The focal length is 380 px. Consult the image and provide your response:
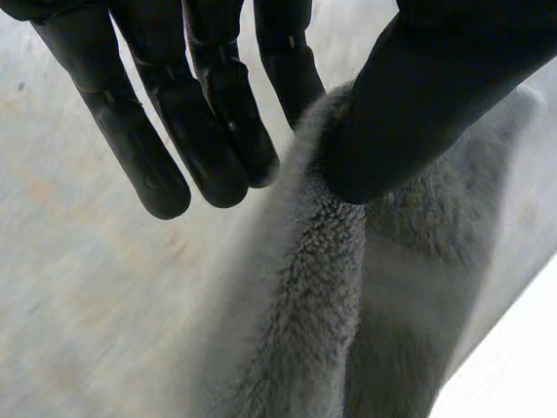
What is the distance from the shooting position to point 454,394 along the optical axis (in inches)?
20.83

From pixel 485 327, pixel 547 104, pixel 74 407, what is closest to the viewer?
pixel 74 407

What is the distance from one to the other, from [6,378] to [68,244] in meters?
0.18

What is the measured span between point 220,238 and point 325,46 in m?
0.38

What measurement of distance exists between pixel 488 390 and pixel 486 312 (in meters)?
0.15

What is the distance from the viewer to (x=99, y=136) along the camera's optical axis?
21.88 inches

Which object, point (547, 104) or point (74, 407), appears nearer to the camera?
point (74, 407)

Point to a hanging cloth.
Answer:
(306, 296)

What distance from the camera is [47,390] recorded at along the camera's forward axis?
18.83 inches

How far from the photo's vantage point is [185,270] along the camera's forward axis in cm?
54.0

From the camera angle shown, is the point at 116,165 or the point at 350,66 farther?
the point at 350,66

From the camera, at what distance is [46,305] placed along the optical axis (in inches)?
19.64

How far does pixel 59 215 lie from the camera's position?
0.53 metres

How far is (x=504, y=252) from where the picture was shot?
0.64 meters

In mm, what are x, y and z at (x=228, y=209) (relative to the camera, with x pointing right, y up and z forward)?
(-74, -1, 569)

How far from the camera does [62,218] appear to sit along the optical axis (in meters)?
0.53

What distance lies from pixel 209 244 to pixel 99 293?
0.534 feet

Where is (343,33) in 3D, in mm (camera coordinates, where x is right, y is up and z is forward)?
(114, 306, 670)
